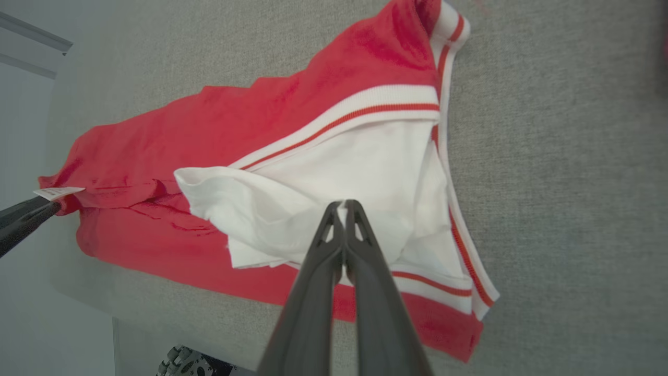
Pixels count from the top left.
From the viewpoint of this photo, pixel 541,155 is 0.117 metres away.
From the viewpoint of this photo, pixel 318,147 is 0.143 metres away.
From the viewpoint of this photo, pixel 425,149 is 0.127 metres away.
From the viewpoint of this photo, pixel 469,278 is 0.117 metres away.
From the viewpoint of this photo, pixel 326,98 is 0.144 metres away.
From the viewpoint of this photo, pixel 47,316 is 0.678 metres away.
